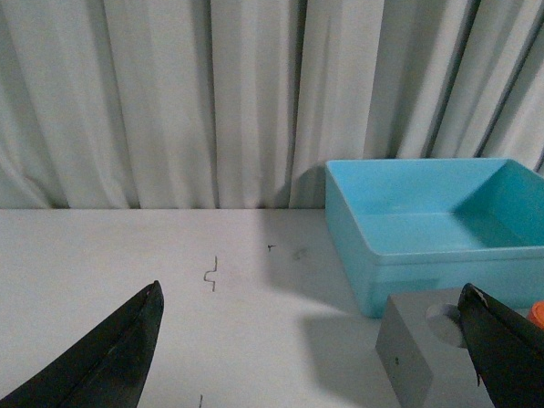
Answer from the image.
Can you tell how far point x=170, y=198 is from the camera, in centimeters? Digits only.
60.1

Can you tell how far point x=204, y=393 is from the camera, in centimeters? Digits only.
33.8

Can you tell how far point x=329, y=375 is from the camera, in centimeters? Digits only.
35.6

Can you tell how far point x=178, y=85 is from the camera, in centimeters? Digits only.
49.4

